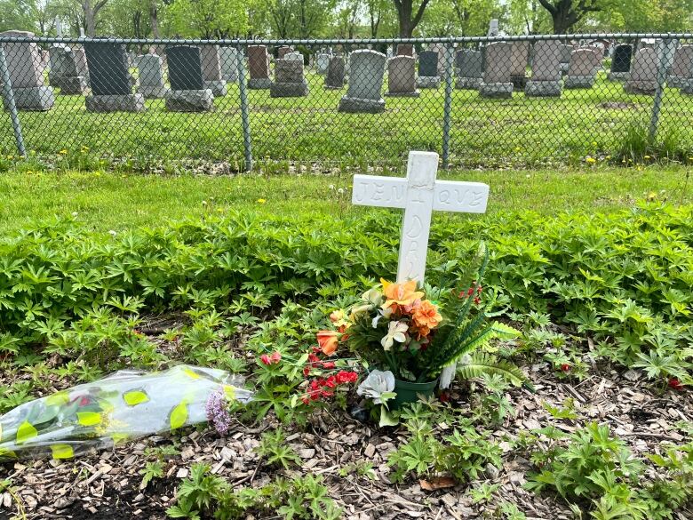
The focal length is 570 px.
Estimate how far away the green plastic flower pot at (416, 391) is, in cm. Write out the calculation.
Opposite edges: (394, 390), (434, 392)
Actual size: about 17.7 cm
Apparent size = sqrt((434 - 394)^2 + (392 - 390)^2) = 40 px
Distance from the camera = focal length * actual size / apparent size = 570 * 17.7 / 40 = 252.2 cm
